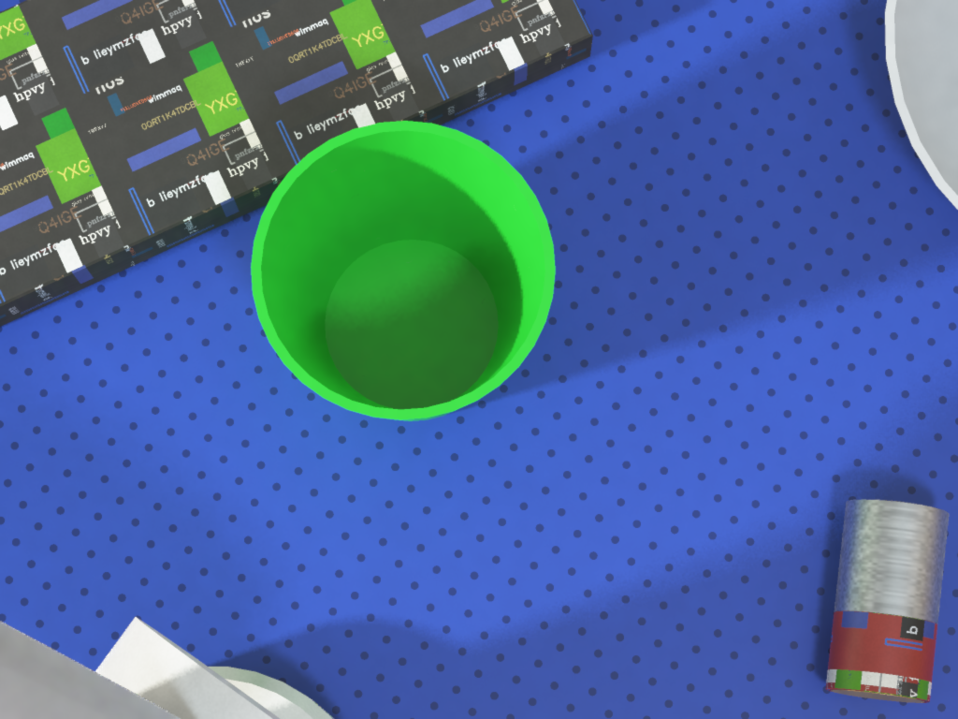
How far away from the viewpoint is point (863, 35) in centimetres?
93.1

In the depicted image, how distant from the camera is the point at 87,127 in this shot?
0.899 m

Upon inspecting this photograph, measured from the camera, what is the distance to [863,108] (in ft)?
3.041

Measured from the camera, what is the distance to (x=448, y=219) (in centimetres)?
89.1

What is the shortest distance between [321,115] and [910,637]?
25.2 cm

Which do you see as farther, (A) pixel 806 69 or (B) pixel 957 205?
(A) pixel 806 69

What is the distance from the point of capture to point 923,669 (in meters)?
0.869

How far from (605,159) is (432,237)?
65mm

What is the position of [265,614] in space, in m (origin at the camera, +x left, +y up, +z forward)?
(0.070, -0.083, 0.900)

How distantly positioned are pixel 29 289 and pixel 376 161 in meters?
0.128

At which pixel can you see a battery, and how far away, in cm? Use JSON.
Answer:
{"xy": [887, 600], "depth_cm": 86.7}

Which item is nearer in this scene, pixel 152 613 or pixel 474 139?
pixel 474 139

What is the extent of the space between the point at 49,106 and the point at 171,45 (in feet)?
0.146

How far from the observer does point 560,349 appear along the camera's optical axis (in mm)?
914

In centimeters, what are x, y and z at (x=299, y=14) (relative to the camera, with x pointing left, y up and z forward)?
(5.9, 11.3, 90.5)

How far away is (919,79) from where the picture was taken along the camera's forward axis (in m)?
0.898

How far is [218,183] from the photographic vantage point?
896mm
